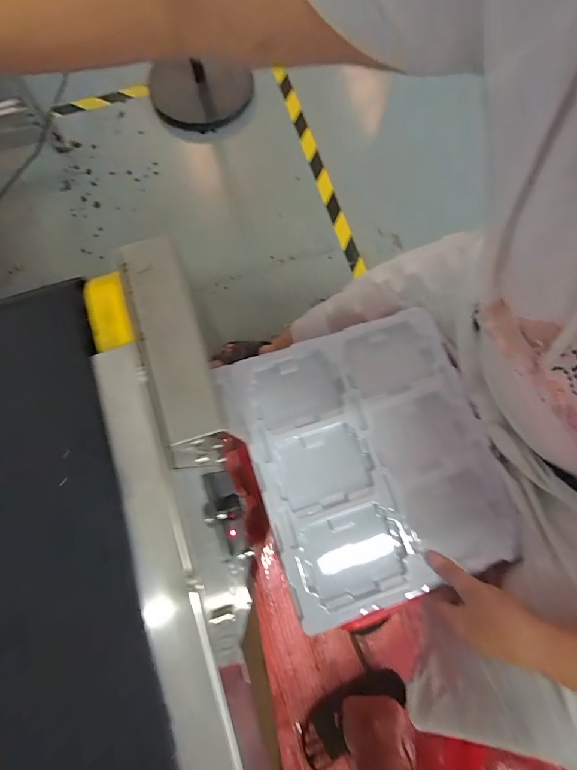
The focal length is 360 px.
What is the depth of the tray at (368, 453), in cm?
43.2
